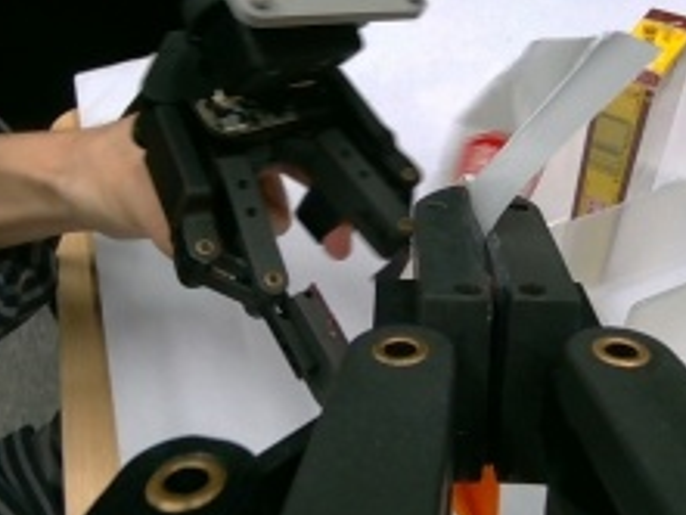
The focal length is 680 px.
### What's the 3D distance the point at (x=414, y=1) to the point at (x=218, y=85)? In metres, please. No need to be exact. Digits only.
0.07

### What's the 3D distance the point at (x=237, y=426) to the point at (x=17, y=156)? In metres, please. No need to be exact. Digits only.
0.16

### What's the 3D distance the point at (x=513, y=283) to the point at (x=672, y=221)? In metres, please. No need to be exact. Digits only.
0.26

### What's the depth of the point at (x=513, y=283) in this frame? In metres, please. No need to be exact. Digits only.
0.08

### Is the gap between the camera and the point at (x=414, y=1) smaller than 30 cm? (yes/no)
yes

